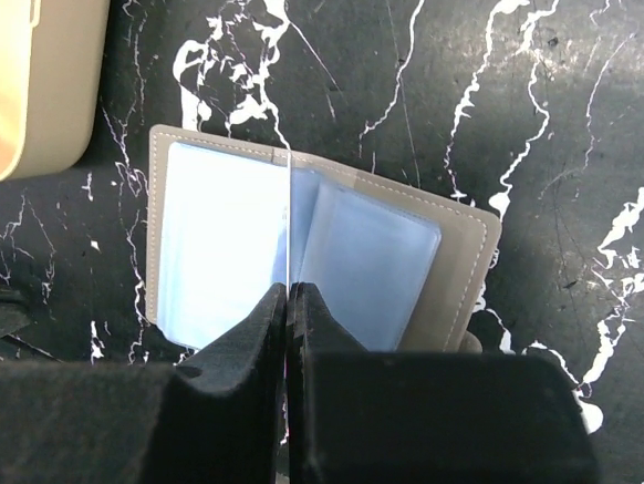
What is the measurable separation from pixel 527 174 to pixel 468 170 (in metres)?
0.02

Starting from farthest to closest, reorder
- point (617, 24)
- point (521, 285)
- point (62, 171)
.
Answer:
1. point (62, 171)
2. point (521, 285)
3. point (617, 24)

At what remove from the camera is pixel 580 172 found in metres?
0.15

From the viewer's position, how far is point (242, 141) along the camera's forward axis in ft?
0.64

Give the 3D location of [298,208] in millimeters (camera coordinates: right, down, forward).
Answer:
(-10, -14, 178)

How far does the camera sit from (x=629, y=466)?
0.17 metres

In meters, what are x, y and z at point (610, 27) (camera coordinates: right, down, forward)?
(0.090, -0.067, 0.137)

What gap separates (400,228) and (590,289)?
0.235 ft

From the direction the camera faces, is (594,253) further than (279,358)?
Yes

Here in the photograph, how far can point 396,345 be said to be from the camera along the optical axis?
6.98 inches

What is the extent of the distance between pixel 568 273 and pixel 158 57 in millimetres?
199

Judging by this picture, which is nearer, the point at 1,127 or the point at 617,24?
the point at 617,24

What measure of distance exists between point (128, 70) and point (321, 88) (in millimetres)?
103

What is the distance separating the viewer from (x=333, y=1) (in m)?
0.17

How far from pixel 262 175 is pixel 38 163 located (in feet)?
0.38

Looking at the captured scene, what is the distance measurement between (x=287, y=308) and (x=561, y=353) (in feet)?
0.38

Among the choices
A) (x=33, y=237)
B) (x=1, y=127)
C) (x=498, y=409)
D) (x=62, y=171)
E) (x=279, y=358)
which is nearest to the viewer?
(x=498, y=409)

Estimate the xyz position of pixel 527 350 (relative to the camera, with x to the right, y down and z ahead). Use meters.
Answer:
(0.081, 0.043, 0.172)

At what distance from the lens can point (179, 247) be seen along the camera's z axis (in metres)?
0.20

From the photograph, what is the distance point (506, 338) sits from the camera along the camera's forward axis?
174 mm

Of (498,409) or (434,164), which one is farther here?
(434,164)

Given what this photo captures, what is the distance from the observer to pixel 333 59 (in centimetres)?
17.2

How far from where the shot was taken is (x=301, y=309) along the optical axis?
0.366 feet
